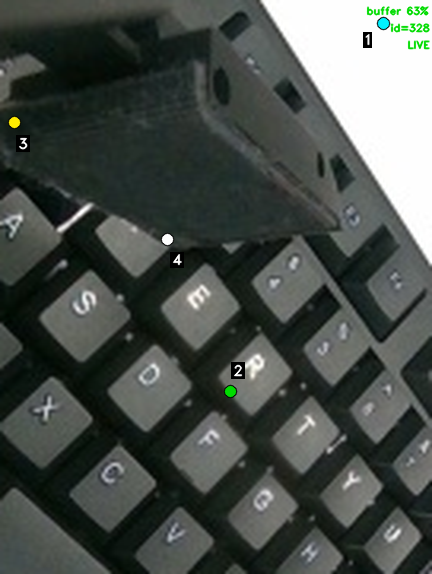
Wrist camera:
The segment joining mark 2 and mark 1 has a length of 0.108 m.
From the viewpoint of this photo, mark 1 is 0.192 m away.
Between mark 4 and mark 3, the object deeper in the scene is mark 4.
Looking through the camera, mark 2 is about 0.144 m away.
